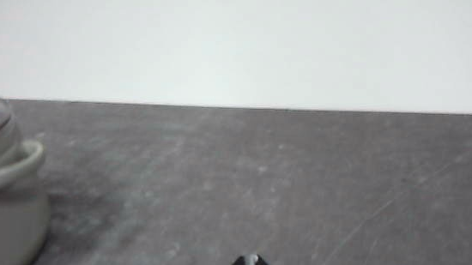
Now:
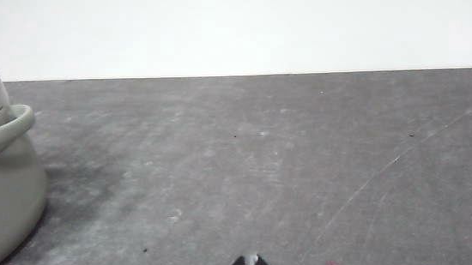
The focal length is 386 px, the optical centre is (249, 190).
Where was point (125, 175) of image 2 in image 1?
[126, 205]
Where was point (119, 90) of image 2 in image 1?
[122, 115]
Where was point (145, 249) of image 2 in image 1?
out of view
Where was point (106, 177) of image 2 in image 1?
[107, 207]
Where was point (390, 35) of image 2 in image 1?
[386, 79]
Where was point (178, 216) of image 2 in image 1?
[176, 251]
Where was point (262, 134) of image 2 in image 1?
[260, 169]
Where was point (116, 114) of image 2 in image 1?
[118, 140]
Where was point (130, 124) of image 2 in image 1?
[132, 152]
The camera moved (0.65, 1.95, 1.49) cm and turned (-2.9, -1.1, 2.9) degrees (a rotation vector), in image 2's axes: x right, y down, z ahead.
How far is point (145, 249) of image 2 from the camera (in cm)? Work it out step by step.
In image 1: out of view, so can't triangulate
Estimated depth: about 33.6 cm
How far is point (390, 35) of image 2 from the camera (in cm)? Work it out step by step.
In image 1: (386, 79)
Lens distortion: small
Corrected for the turn = (386, 79) rotated by (2.9, 1.1, -2.9) degrees = (390, 49)
Shift in y = 49 - 35 = 14 px
Pixels from centre = 49 - 190 = -141 px
Depth = (focal length * move down - pixels from centre * move ahead) / shift = (386 * 1.95 - (-141) * 1.49) / 14 = (752.7 - (-210.09)) / 14 = 962.79 / 14 = 68.8 cm
